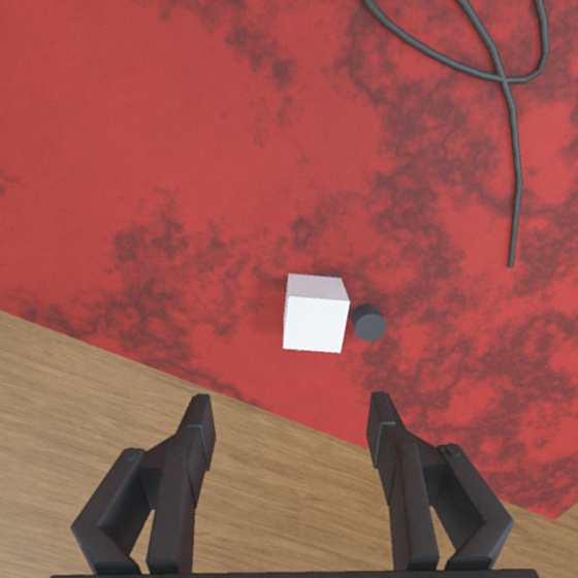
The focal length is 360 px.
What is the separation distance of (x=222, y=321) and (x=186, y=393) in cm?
99.0

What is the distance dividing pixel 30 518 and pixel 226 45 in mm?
2020

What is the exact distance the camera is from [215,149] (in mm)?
303

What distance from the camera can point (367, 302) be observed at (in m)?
0.365

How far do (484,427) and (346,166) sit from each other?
359 millimetres

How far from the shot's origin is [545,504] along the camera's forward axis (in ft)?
1.627

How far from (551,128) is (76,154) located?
1.319 ft

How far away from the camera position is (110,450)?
1.367 m

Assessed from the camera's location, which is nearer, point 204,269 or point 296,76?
point 296,76

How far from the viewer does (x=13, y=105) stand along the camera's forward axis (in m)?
0.289

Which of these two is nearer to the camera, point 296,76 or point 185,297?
point 296,76

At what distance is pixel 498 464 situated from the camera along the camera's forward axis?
46.3 centimetres

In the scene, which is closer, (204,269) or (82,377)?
(204,269)

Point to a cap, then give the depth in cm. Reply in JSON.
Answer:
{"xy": [367, 322], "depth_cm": 34.8}

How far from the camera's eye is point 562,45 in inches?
10.81

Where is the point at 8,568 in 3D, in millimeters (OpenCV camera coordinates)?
(-1318, 1313, 1675)

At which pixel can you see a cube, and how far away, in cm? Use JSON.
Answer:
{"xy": [315, 313], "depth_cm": 31.0}

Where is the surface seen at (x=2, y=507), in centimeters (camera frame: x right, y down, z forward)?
(-120.4, 91.8, 149.7)

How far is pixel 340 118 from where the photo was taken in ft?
0.965
